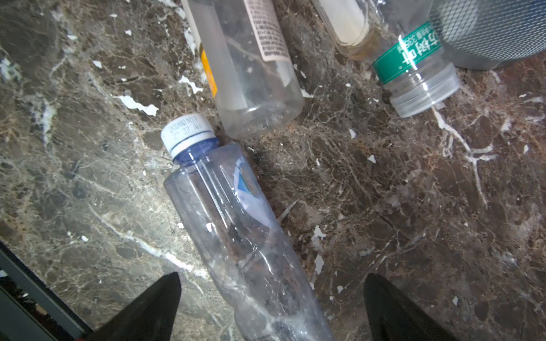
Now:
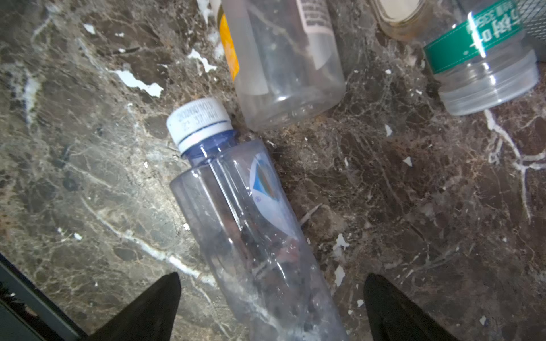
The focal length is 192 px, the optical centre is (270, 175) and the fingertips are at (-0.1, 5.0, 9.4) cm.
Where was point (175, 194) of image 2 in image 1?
[170, 197]
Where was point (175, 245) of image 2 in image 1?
[170, 242]
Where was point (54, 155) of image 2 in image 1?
[65, 168]
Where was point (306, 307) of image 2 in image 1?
[290, 295]
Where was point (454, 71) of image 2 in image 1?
[395, 81]
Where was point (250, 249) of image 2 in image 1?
[237, 243]
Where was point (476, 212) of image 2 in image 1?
[437, 200]
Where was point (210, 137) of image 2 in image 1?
[196, 144]
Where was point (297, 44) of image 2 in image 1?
[269, 67]
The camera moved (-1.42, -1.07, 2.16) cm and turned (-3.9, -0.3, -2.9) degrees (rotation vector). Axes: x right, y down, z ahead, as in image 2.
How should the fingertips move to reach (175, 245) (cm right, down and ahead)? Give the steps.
Match in image 1: (170, 242)
Lens distortion: small
Corrected for the turn = (170, 242) rotated by (3.9, 0.3, 2.9) degrees = (170, 223)
Disparity in y = 223 − 245 = -22 px
Pixels from centre = 223 − 175 = 48 px
Depth = (focal length × move down − pixels from centre × move ahead) / disparity = (192 × (-1.07) − 48 × 2.16) / (-22) = (-205.44 − 103.68) / (-22) = -309.12 / (-22) = 14.1 cm
Right of the camera ≈ -6.9 cm
Down from the camera ≈ 4.7 cm
Offset = (right, down, depth) − fingertips = (-6.9, 4.7, 14.1) − (-0.1, 5.0, 9.4) = (-6.8, -0.3, 4.7) cm
If I closed now, would that point be between the fingertips? no
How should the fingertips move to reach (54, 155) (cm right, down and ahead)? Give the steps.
Match in image 1: (65, 168)
Lens distortion: small
Corrected for the turn = (65, 168) rotated by (3.9, 0.3, 2.9) degrees = (67, 145)
Disparity in x = 67 − 54 = 13 px
Pixels from centre = 67 − 270 = -203 px
Depth = (focal length × move right − pixels from centre × move ahead) / disparity = (192 × (-1.42) − (-203) × 2.16) / 13 = (-272.64 − (-438.48)) / 13 = 165.84 / 13 = 12.8 cm
Right of the camera = (x − centre x) × depth / focal length = (54 − 270) × 12.8 / 192 = -14.4 cm
Down from the camera = (y − centre y) × depth / focal length = (155 − 175) × 12.8 / 192 = -1.3 cm
Offset = (right, down, depth) − fingertips = (-14.4, -1.3, 12.8) − (-0.1, 5.0, 9.4) = (-14.3, -6.3, 3.4) cm
If I closed now, would that point be between the fingertips? no
